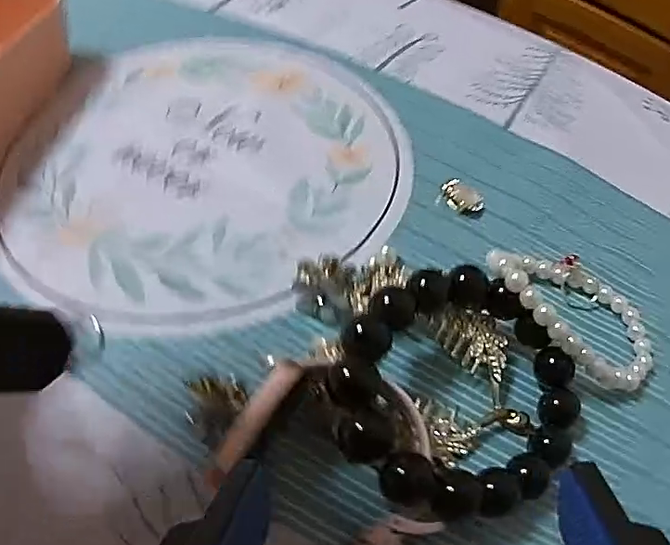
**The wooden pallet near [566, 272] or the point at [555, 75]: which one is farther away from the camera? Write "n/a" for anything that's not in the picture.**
n/a

**At which pixel can you see the pink strap, and how far away, in cm? Write "n/a" for anything that's not in the picture.**
[264, 415], 15 centimeters

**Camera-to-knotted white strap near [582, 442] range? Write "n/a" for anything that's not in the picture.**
n/a

